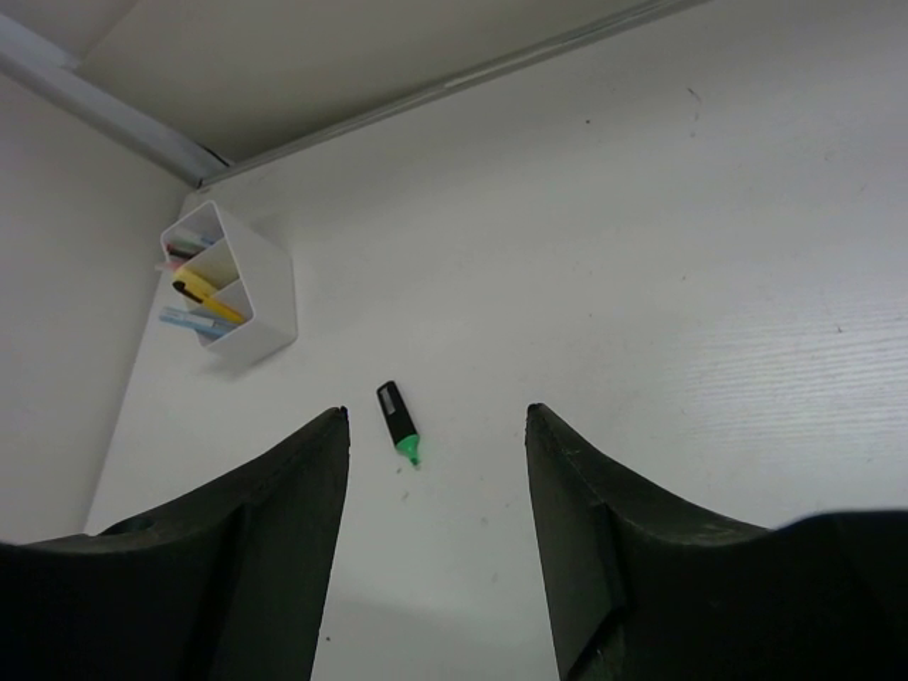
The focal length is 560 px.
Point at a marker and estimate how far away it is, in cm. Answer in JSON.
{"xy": [402, 429], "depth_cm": 55.9}
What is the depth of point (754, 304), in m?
0.455
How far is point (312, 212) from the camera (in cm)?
78.2
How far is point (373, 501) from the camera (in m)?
0.564
